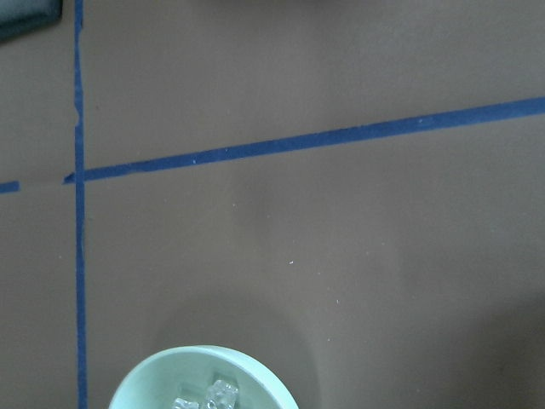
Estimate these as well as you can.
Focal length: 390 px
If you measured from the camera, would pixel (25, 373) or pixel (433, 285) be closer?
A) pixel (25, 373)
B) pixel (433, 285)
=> B) pixel (433, 285)
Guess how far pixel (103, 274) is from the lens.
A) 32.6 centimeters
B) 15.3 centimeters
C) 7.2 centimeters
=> A) 32.6 centimeters
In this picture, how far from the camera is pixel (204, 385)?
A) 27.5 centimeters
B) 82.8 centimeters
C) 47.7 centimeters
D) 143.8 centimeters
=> A) 27.5 centimeters
